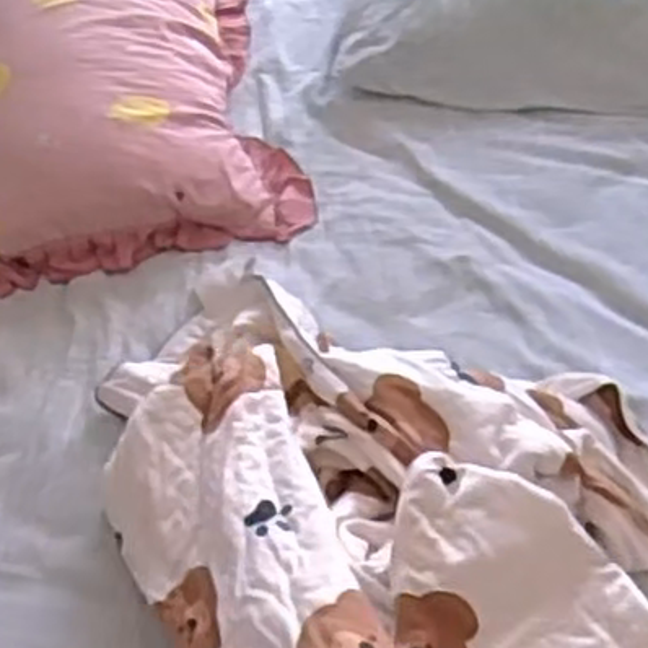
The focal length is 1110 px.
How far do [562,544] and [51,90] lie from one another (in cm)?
85.0

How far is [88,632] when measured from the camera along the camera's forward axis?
3.323ft

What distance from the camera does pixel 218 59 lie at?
155.9 cm

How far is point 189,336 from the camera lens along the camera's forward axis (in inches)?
48.74

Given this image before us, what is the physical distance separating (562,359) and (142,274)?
1.594 feet

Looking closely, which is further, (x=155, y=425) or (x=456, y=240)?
(x=456, y=240)

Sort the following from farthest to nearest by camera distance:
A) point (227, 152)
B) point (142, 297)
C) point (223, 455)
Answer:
1. point (227, 152)
2. point (142, 297)
3. point (223, 455)

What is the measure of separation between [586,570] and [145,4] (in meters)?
1.032

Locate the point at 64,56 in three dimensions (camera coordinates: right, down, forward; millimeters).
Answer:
(-343, -354, 1414)

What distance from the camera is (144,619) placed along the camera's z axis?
3.328ft

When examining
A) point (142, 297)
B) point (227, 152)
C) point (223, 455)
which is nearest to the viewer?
point (223, 455)

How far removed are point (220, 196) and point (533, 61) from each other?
19.06 inches

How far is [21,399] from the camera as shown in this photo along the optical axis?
1.184 metres

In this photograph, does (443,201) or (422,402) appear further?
(443,201)

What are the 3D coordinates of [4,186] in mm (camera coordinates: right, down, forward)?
(-385, -165, 1292)

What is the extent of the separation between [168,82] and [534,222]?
1.646ft

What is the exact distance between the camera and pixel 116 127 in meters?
1.308

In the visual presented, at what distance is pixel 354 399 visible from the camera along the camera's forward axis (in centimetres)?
105.8

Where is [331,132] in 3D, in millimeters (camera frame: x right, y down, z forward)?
(10, -262, 1510)

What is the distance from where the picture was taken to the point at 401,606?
86.7cm

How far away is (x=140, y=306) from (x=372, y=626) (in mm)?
574

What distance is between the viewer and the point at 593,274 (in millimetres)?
1301
